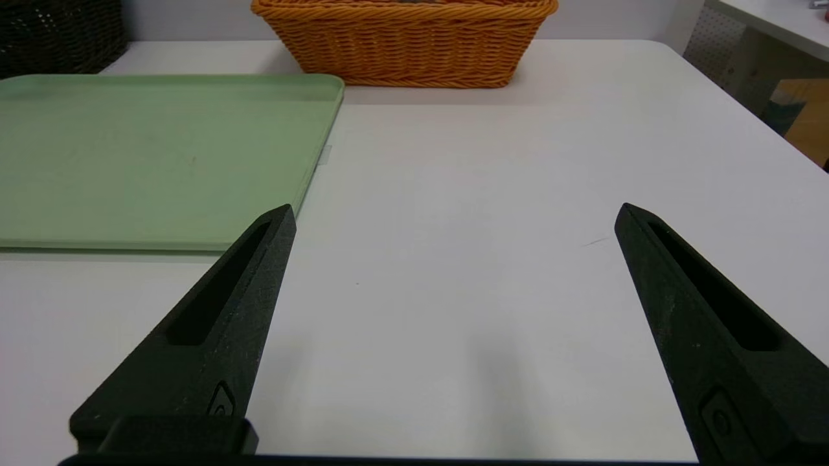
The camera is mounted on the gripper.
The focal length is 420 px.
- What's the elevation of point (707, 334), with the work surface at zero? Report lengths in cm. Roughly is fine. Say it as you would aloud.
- twelve centimetres
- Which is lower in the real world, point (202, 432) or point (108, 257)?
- point (108, 257)
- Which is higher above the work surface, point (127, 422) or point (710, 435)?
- point (127, 422)
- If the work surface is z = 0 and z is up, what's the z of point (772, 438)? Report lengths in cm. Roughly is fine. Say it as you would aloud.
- twelve centimetres
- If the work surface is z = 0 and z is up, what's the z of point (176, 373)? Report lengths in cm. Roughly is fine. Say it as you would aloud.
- thirteen centimetres
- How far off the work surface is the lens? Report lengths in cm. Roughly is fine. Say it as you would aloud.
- nineteen centimetres
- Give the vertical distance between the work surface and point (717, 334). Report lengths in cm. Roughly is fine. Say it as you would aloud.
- twelve centimetres
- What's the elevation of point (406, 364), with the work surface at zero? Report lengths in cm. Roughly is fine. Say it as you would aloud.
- zero centimetres
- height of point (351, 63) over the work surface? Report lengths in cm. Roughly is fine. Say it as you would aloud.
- three centimetres
